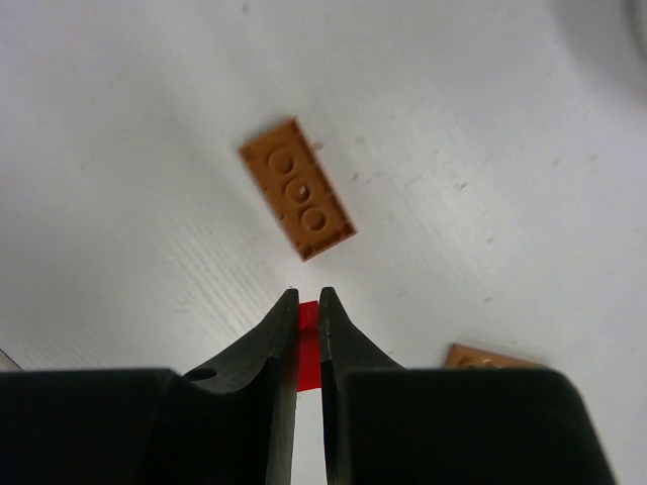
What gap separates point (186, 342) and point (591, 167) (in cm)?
24.0

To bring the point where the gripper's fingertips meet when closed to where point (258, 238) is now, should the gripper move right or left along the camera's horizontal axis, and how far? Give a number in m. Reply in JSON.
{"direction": "left", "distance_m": 0.030}

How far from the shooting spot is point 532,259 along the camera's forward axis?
0.222m

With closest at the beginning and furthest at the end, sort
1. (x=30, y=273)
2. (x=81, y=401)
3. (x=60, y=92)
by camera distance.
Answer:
1. (x=81, y=401)
2. (x=60, y=92)
3. (x=30, y=273)

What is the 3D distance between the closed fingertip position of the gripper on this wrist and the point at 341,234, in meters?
0.058

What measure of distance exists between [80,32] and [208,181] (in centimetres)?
8.6

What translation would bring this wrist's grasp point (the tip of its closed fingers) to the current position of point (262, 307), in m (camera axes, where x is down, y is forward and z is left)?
(0.015, 0.071, 0.030)

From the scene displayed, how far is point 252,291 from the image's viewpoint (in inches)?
8.55

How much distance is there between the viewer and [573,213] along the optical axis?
8.53 inches

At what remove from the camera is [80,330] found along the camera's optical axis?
0.713 feet

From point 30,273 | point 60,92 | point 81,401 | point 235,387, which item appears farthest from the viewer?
point 30,273

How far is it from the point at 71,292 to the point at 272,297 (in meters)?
0.107

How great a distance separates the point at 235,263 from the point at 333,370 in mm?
147

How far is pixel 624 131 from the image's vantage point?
0.207 m

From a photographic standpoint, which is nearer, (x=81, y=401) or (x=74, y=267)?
(x=81, y=401)

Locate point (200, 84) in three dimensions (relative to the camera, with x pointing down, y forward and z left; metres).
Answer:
(-0.076, 0.188, 0.059)

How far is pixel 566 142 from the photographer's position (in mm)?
206

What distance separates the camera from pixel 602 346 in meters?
0.240

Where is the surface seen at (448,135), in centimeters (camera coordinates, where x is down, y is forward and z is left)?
(-5.5, 20.2, -6.2)

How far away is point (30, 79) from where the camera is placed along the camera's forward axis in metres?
0.183

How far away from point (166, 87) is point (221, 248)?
8.2cm

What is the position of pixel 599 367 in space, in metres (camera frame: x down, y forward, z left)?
(0.075, 0.244, -0.170)

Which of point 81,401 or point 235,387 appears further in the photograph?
point 235,387

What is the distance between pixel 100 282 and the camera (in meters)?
0.211

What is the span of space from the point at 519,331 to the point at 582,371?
0.053 meters

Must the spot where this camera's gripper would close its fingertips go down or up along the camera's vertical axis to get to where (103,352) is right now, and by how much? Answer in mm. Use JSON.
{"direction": "down", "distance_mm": 41}

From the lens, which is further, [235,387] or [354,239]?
[354,239]
